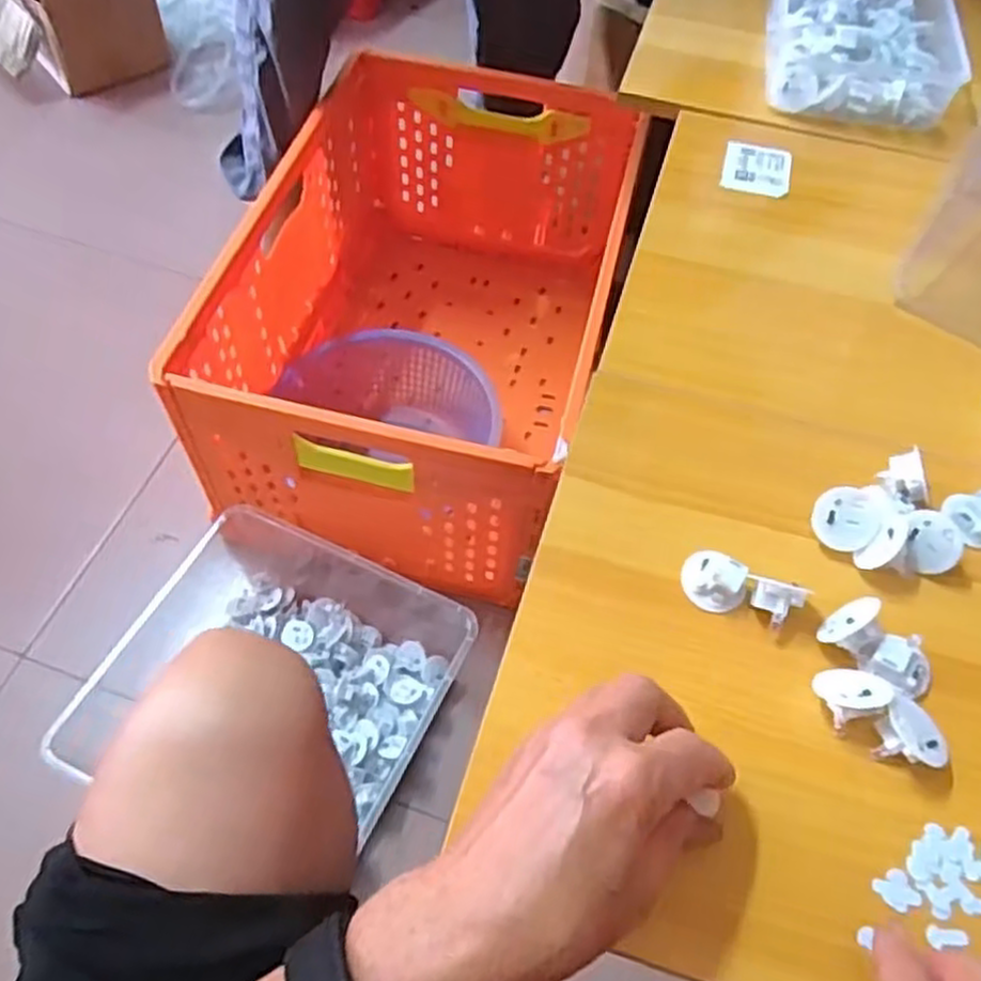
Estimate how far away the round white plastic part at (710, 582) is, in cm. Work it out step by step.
Endpoints: (679, 582), (747, 582)
Real size: about 3.4 cm
Size in the image = 747 - 679 = 68 px
Focal length: about 800 px
Depth = focal length * real size / size in the image = 800 * 3.4 / 68 = 40.0 cm
